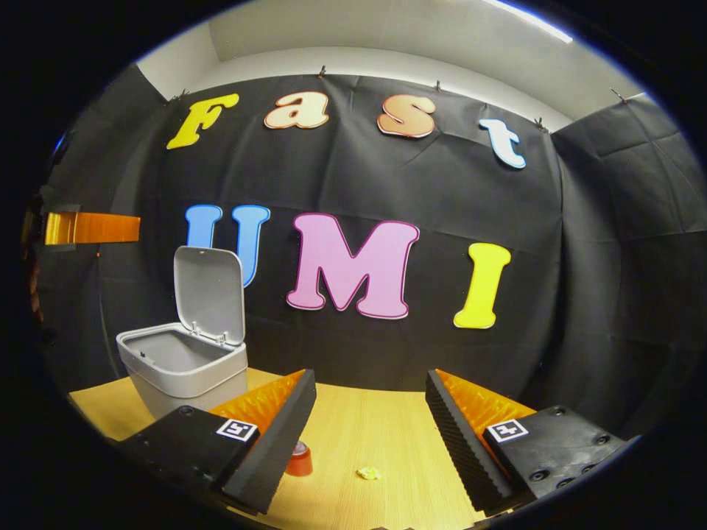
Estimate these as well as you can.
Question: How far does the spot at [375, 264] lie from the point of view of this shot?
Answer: 49.1 centimetres

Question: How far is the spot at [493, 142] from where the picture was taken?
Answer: 45.7 centimetres

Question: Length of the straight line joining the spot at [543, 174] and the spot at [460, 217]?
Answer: 34.5 centimetres

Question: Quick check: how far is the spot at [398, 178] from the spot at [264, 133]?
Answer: 36.4 centimetres

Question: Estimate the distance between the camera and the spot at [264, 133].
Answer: 48.2 centimetres

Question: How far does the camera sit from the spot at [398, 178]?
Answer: 47.5 centimetres

